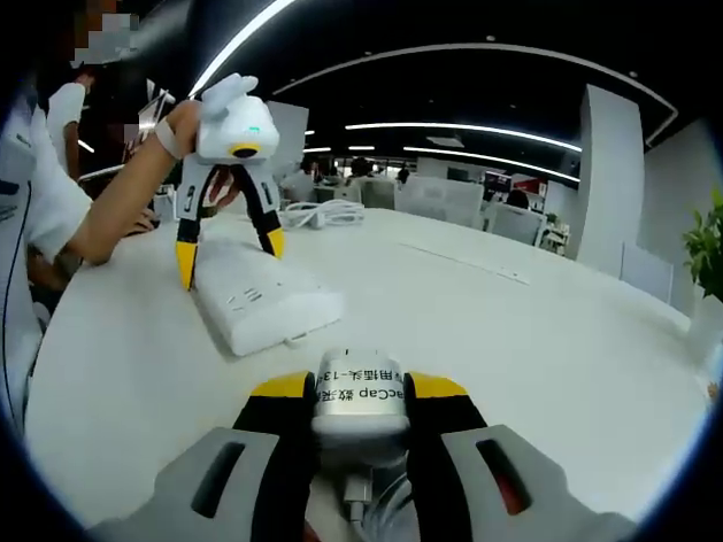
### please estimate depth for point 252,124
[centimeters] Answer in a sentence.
The camera sees point 252,124 at a depth of 16.3 cm.

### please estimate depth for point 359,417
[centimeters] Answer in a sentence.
The camera sees point 359,417 at a depth of 7.5 cm.

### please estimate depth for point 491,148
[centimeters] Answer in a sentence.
The camera sees point 491,148 at a depth of 415.3 cm.

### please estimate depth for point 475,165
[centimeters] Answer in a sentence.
The camera sees point 475,165 at a depth of 455.1 cm.

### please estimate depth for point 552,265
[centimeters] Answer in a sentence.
The camera sees point 552,265 at a depth of 48.8 cm.

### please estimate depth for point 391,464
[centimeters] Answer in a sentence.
The camera sees point 391,464 at a depth of 7.4 cm.

